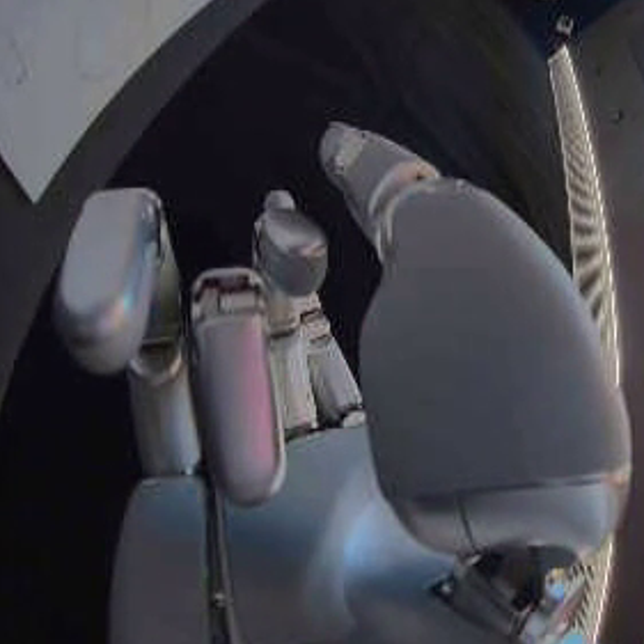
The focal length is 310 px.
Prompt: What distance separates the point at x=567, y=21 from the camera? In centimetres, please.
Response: Roughly 159.8 centimetres.

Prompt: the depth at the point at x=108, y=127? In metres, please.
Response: Roughly 0.206 metres.

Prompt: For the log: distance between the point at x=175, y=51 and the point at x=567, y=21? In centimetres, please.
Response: Roughly 330.9 centimetres.

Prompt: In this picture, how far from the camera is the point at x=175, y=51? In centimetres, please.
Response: Roughly 23.4 centimetres.

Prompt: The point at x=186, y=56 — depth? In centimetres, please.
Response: Roughly 26.1 centimetres.

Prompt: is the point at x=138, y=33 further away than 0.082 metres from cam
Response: Yes.

